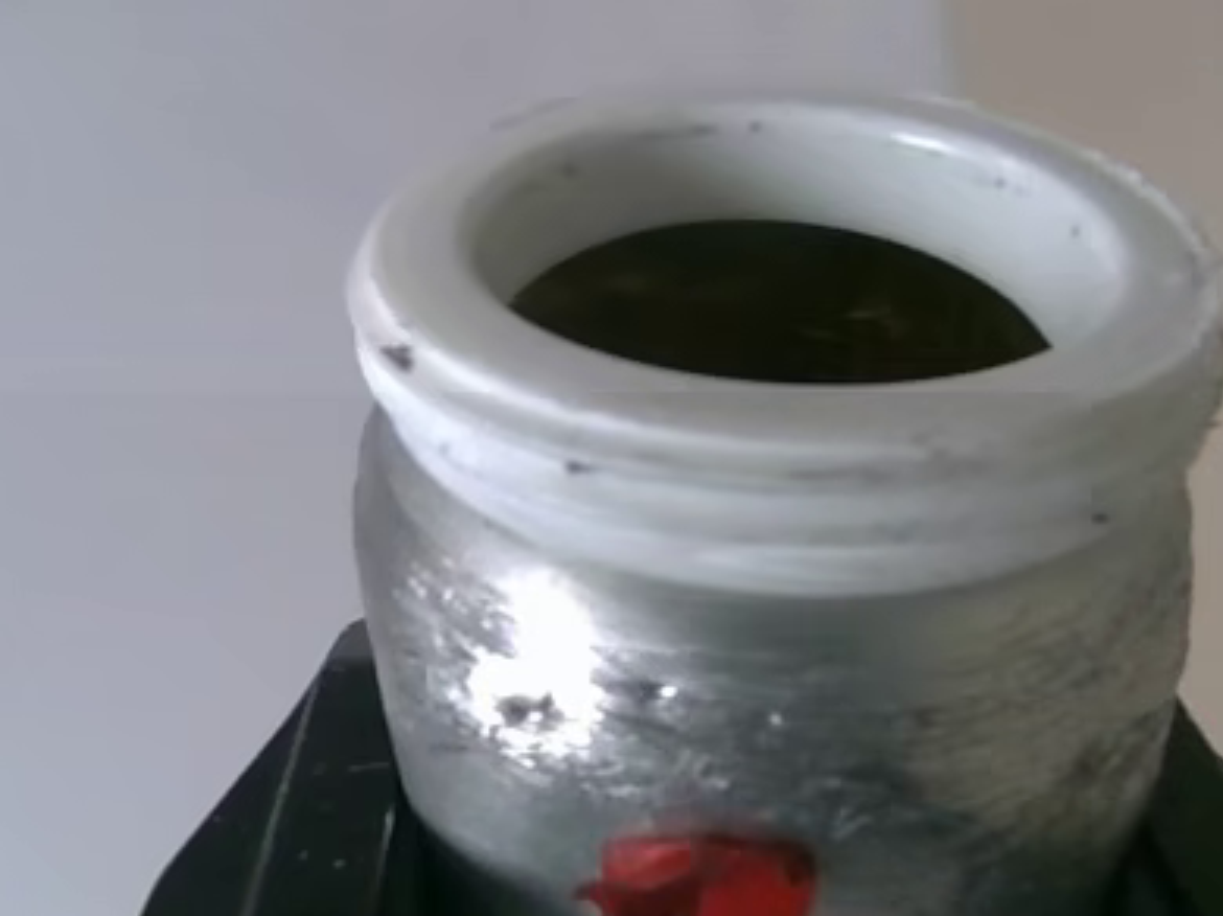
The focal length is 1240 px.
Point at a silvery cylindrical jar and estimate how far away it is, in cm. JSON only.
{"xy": [851, 625], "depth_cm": 5.4}
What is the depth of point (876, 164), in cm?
6.5
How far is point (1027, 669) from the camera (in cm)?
5.6
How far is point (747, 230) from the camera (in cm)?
6.9
